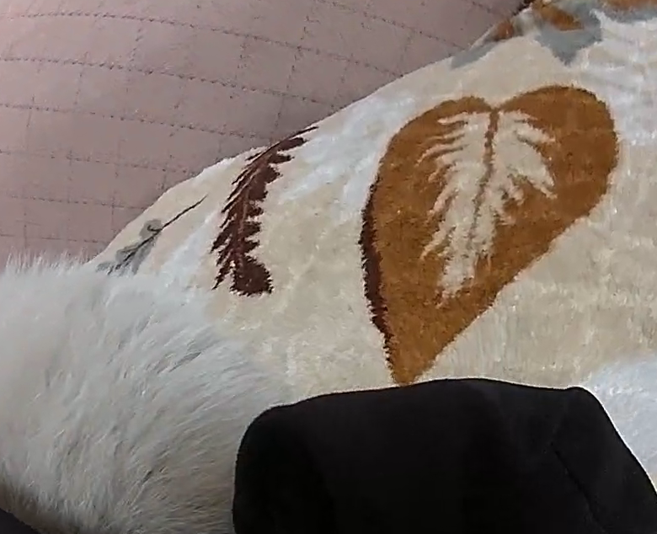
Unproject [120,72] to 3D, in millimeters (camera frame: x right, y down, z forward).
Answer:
(-133, -131, 303)

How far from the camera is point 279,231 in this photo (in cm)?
24.7

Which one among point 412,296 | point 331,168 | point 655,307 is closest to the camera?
point 655,307

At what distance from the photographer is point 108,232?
353 millimetres

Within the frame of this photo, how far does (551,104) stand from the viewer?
225 millimetres

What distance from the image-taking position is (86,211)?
34.2 centimetres

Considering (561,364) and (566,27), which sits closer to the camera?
(561,364)

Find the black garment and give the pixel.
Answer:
(419, 477)

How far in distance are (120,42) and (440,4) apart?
0.205m

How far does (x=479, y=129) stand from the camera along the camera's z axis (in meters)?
0.233

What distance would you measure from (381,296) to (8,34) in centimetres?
33.5

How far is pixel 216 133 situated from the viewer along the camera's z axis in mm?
332

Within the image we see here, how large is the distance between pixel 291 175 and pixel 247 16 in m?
0.117

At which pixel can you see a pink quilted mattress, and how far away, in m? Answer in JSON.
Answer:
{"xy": [268, 13], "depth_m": 0.299}

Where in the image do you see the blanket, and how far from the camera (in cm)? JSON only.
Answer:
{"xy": [605, 308], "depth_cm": 14.8}

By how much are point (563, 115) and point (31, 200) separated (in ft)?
1.112

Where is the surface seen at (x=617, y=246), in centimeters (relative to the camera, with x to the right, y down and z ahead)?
(10.0, -1.1, 16.1)

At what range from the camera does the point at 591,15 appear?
26.7 cm

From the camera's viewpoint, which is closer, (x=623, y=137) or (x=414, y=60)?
(x=623, y=137)

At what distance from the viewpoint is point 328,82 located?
32.6cm
